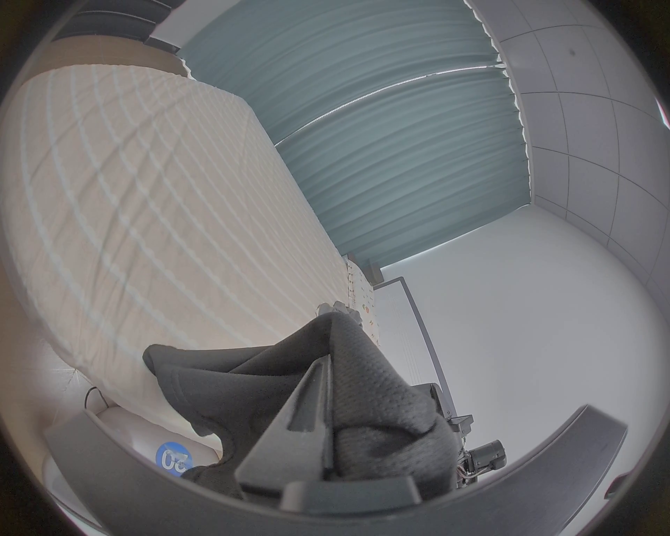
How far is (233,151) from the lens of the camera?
61.6cm

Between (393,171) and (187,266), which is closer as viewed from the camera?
(187,266)

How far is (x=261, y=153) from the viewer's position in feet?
2.89

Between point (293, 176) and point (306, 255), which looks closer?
point (306, 255)

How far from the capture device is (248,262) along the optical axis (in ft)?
1.67

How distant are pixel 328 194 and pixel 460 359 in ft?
5.69

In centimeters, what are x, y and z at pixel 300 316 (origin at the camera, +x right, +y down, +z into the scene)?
(-12.5, 18.0, 65.8)

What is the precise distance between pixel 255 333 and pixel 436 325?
4.336 feet

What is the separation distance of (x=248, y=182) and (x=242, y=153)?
0.18 meters

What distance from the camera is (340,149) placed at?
1.44 m

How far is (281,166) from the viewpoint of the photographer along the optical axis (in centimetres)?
112.3

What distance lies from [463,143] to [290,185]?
1689mm

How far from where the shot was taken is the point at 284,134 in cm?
135.1

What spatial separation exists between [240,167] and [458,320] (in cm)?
165.1

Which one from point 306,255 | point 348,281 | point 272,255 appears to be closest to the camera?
point 272,255

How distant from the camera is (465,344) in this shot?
3.361 feet

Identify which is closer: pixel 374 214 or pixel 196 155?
pixel 196 155

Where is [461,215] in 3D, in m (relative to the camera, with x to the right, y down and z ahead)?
(1.429, -0.592, 1.733)

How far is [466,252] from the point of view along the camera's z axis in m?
1.64

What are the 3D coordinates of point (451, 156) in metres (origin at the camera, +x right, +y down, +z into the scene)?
(1.141, -1.077, 1.395)

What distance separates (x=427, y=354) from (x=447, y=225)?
1.44 m

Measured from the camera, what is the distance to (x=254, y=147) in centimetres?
82.5

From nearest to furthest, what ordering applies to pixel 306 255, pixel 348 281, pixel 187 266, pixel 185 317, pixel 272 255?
pixel 185 317
pixel 187 266
pixel 272 255
pixel 306 255
pixel 348 281
